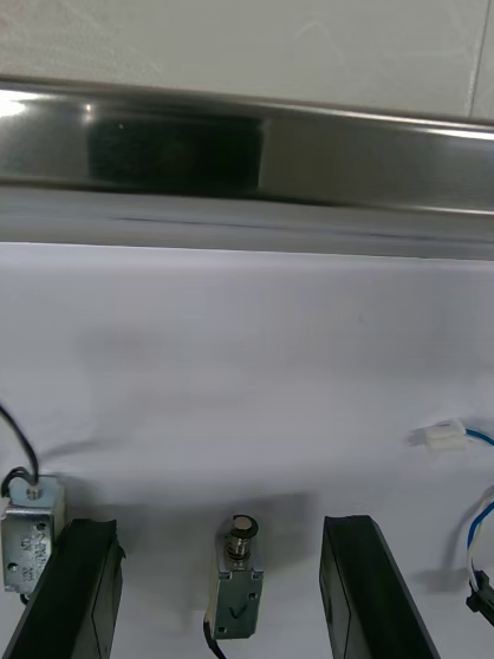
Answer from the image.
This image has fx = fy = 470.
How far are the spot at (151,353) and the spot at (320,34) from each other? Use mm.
It comes to 66 mm.
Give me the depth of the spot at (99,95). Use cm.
The camera is 5 cm from the spot at (99,95).
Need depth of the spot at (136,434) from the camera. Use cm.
I'd say 10 cm.
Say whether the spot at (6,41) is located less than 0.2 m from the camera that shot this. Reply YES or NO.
YES
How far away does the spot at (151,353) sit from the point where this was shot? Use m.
Its depth is about 0.09 m.
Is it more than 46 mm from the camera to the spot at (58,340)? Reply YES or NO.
YES
